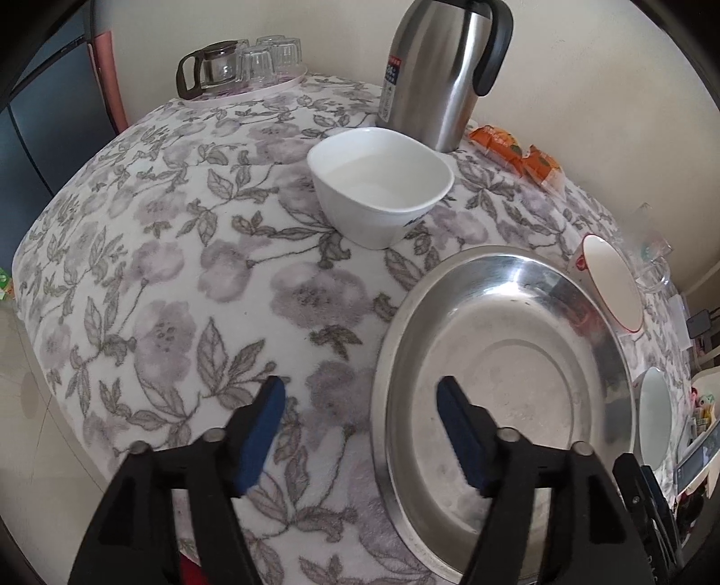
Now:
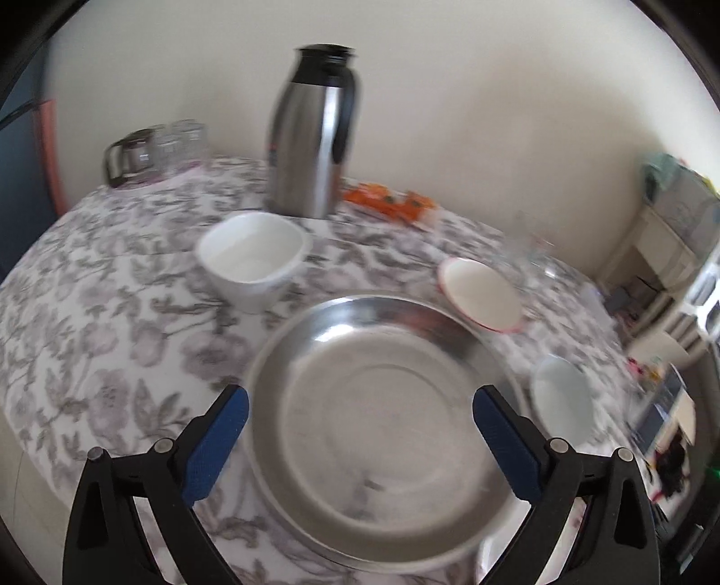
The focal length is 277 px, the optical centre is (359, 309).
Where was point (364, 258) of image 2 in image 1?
[495, 208]
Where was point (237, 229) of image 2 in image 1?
[356, 144]
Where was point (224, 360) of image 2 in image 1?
[330, 304]
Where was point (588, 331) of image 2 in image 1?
[671, 346]
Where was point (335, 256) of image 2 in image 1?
[463, 198]
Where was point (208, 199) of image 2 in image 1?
[306, 112]
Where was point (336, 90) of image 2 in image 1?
[480, 17]
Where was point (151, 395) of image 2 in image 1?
[223, 340]
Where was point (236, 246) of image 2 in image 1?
[351, 165]
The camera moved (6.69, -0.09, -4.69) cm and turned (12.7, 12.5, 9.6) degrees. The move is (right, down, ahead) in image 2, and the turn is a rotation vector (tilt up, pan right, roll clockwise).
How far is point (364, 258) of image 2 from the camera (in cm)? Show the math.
Match in image 1: (495, 208)
Lens distortion: too large to triangulate
Estimated depth ≈ 37.2 cm
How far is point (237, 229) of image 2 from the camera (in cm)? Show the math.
Match in image 1: (356, 144)
Lens distortion: too large to triangulate
Estimated depth ≈ 29.2 cm
